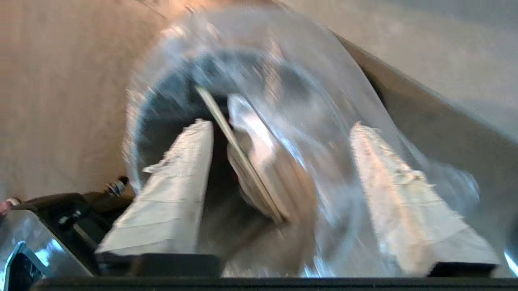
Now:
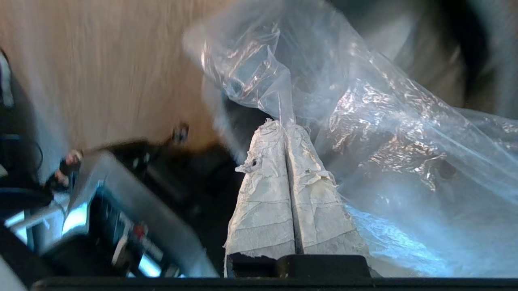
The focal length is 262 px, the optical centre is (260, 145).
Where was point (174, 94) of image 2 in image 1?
[119, 144]
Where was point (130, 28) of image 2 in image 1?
[77, 79]
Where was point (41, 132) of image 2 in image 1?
out of view
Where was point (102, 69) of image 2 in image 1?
[48, 116]
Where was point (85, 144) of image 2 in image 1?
[23, 191]
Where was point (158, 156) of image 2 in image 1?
[88, 212]
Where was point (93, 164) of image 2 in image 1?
[18, 221]
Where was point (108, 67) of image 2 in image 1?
[54, 114]
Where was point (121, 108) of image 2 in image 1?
[65, 155]
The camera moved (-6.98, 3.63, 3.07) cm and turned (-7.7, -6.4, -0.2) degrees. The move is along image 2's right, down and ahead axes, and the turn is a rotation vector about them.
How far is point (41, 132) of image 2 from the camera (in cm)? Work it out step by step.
Match in image 1: out of view, so can't triangulate
Depth by eye ≈ 126.3 cm
